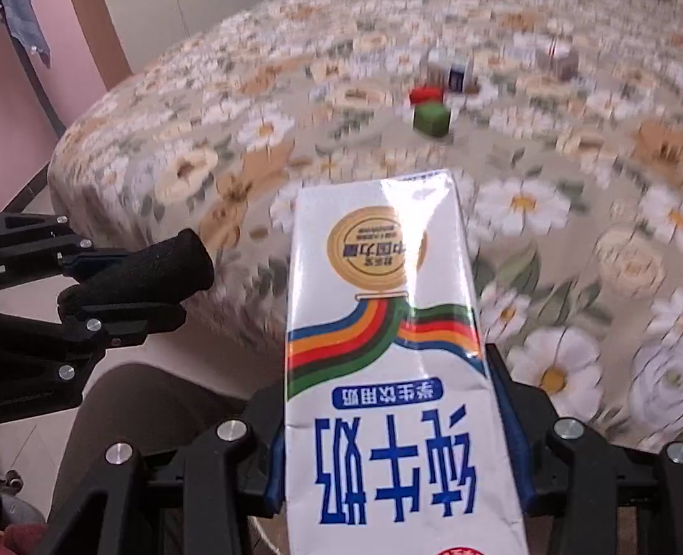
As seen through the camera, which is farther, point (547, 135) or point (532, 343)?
point (547, 135)

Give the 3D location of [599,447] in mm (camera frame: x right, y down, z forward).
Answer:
(51, 36, 63)

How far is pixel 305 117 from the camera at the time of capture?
47.9 cm

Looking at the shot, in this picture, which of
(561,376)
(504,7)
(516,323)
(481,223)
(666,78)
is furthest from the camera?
(504,7)

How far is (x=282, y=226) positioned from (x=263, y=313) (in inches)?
3.35

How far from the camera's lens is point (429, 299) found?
93mm

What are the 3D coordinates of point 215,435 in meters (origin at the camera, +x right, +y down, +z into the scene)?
(-0.029, 0.035, 0.081)

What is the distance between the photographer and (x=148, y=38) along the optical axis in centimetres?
162.3

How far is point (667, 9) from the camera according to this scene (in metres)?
0.770

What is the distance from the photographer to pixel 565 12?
2.291 ft

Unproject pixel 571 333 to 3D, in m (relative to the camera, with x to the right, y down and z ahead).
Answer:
(0.156, 0.040, 0.234)

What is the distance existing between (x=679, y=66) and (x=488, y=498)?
34.10 inches

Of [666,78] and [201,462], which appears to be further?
[666,78]

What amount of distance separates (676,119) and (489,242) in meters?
0.397

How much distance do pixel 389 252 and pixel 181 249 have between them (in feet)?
0.369

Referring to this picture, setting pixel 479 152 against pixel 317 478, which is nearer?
pixel 317 478

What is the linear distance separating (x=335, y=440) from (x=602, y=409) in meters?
0.224

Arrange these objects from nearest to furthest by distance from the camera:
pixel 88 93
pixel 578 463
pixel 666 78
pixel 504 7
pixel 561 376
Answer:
1. pixel 578 463
2. pixel 561 376
3. pixel 666 78
4. pixel 504 7
5. pixel 88 93

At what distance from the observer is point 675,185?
28.3cm

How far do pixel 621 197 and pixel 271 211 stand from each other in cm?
33.3

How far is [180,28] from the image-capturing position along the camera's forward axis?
174.0 cm

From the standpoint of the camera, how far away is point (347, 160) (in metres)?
0.390

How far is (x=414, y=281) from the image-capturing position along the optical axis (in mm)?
96
